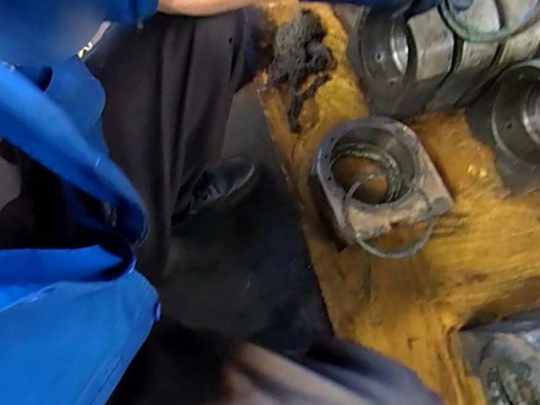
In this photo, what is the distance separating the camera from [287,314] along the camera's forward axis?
76.7 centimetres

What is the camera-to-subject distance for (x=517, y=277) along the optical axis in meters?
0.826

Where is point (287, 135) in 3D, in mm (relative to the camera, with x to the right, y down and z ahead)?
(41, -162, 904)

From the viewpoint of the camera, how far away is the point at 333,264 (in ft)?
2.642

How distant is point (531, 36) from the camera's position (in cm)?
78.1

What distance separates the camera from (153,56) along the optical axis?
39.1cm

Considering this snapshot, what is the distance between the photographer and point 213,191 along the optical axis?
30.41 inches

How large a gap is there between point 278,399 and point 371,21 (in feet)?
2.765

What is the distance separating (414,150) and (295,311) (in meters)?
0.408

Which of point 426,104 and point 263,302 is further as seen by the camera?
point 426,104

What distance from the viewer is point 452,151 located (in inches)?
35.76

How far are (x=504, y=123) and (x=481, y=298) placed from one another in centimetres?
39.9

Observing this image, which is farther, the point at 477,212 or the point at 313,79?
the point at 313,79

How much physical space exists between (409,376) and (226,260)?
52.2 cm

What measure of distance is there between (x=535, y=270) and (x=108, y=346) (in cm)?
87.7

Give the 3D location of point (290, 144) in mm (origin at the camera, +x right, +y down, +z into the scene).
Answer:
(49, -139, 895)

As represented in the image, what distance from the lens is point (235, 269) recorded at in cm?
78.9

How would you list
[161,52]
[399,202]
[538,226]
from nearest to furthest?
[161,52], [399,202], [538,226]

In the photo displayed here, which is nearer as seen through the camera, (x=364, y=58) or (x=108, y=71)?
(x=108, y=71)

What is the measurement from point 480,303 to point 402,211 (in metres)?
0.276

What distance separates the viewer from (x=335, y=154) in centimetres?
85.5

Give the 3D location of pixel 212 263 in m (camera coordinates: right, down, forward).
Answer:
(-0.123, 0.130, 0.795)

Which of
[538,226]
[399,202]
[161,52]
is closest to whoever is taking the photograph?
[161,52]
